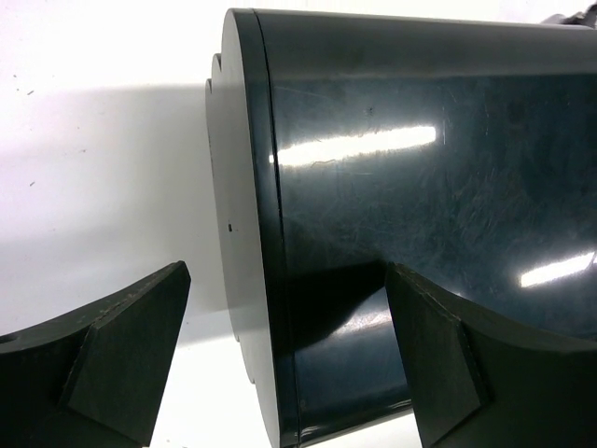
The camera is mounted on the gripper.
How far from the camera would you say the spot at (302, 301) is? Answer in centimetres. Answer: 13.9cm
How far from the camera would you say the spot at (543, 432) is? Answer in centimetres. Answer: 6.1cm
How far from the camera would you say the spot at (310, 360) is? Answer in centimetres. Answer: 14.4cm
